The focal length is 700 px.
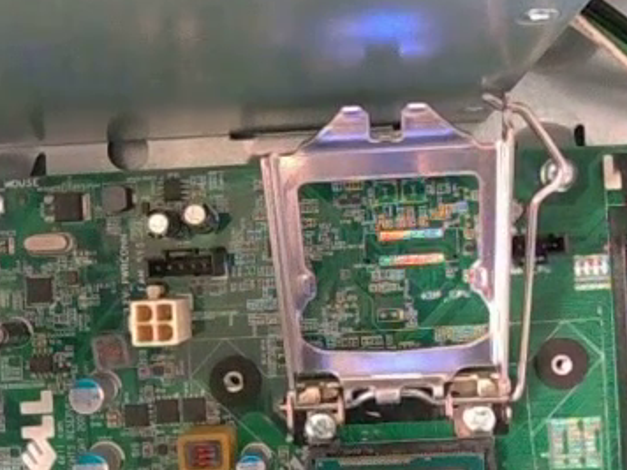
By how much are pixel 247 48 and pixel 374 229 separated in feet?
0.221

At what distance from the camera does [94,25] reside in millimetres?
92

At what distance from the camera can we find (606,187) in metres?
0.156

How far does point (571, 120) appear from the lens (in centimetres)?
16.7

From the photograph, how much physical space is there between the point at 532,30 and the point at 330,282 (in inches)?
3.13

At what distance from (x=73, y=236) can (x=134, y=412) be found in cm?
4.3

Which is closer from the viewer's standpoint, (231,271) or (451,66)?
(451,66)

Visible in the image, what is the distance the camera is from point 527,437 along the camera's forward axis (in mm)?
156

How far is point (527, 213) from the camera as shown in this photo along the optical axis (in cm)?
14.1

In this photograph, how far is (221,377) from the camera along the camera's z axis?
16.2 cm

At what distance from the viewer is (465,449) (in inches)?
6.01

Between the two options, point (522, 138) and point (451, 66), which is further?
point (522, 138)

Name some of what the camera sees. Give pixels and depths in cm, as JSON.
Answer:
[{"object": "hinged metal load plate", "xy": [291, 275], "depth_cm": 14.3}]

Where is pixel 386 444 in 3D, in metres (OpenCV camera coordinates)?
(0.017, 0.047, 0.156)

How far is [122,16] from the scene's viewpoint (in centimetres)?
8.8

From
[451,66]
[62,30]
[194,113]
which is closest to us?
[62,30]

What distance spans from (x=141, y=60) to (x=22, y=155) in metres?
0.084

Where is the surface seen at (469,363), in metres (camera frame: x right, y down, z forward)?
(0.034, 0.028, 0.149)
